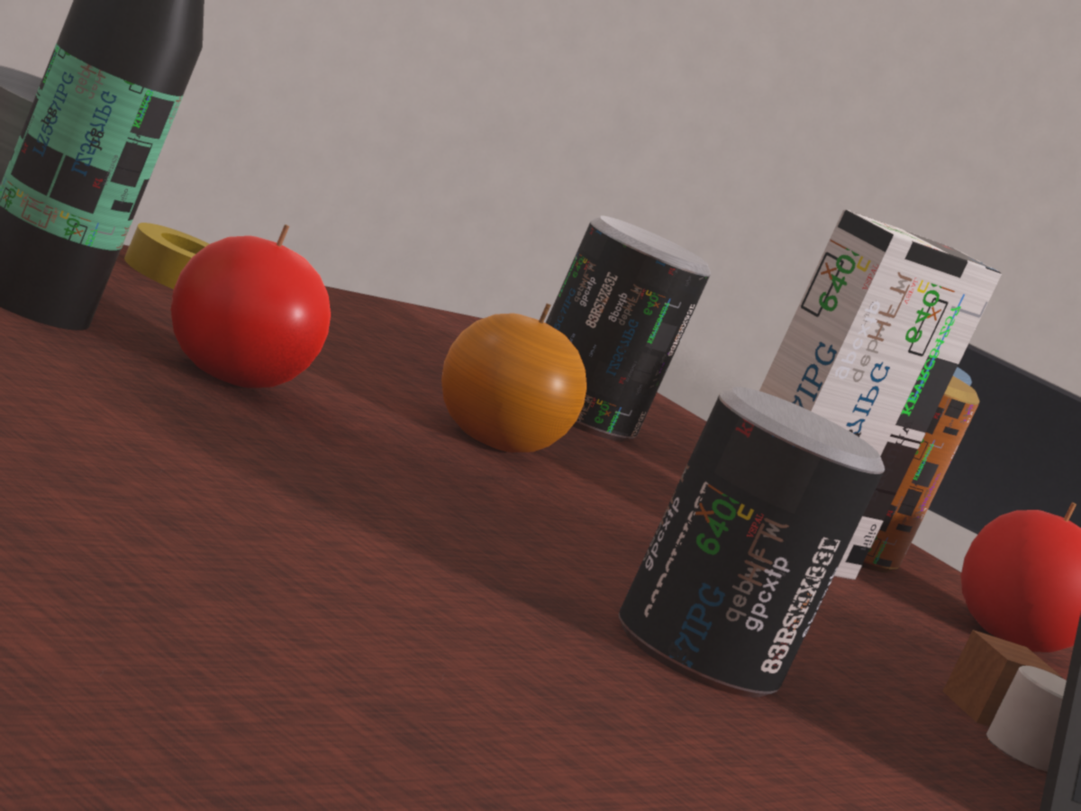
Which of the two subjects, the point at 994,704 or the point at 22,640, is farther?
the point at 994,704

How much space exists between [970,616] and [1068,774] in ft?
1.175

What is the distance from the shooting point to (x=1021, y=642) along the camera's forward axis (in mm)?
1296

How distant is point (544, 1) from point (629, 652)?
3039 millimetres

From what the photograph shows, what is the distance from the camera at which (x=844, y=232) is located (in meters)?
1.225

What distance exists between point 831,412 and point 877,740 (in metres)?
0.245

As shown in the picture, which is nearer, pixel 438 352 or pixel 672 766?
pixel 672 766

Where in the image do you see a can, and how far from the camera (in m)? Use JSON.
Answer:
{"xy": [625, 319], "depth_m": 1.358}

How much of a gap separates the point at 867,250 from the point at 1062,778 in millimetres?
325

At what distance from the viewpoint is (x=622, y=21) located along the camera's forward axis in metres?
4.003

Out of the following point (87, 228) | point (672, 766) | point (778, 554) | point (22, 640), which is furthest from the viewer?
point (87, 228)

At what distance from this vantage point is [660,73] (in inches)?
159.92

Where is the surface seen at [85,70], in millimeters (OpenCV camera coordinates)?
(-198, -146, 1071)

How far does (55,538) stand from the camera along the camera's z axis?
2.730 feet

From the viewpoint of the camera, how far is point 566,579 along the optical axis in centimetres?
106.0

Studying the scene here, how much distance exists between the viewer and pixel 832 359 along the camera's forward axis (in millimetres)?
1218

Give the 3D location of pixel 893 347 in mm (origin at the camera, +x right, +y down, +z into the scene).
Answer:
(178, -29, 1241)

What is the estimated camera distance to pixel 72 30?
3.531ft
